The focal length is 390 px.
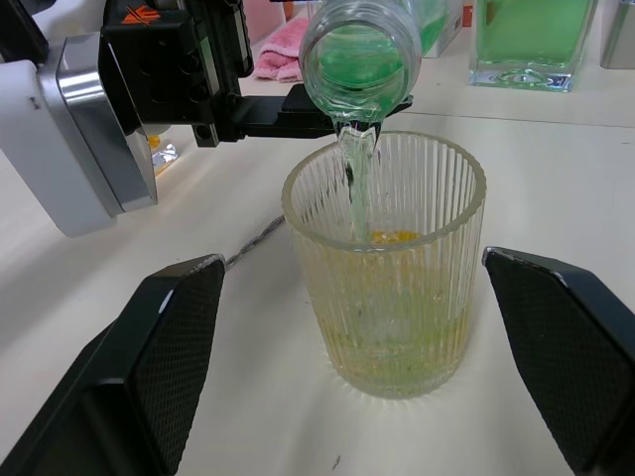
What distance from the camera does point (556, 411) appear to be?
0.074 m

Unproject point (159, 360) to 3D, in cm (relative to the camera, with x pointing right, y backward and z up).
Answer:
(-2.6, -6.3, -2.0)

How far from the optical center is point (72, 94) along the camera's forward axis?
9.9 centimetres

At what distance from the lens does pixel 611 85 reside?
13.17 inches

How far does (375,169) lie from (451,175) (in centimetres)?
3.2

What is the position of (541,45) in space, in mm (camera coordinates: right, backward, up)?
(190, -326, 161)

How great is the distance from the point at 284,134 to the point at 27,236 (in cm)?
27.9

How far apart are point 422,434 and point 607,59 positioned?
1.205 feet

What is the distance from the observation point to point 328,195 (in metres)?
0.159

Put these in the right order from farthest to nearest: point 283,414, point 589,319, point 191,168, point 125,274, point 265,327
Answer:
point 191,168
point 125,274
point 265,327
point 283,414
point 589,319

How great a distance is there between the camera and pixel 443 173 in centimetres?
14.8

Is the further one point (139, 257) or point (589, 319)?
point (139, 257)

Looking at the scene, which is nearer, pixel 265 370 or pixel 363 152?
pixel 363 152

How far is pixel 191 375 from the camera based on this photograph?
3.01 inches

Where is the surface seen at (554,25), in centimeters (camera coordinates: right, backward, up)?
(19.4, -31.5, 17.2)

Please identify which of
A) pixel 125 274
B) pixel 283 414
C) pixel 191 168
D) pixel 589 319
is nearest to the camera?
pixel 589 319

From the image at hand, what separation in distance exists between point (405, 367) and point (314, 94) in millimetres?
108

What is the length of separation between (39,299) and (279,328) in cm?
17.6

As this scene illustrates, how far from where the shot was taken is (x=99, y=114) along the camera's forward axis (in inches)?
4.05

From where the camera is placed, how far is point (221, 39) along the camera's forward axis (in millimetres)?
159

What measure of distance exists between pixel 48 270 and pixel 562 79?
44.5cm

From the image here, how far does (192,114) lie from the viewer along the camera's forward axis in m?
0.146
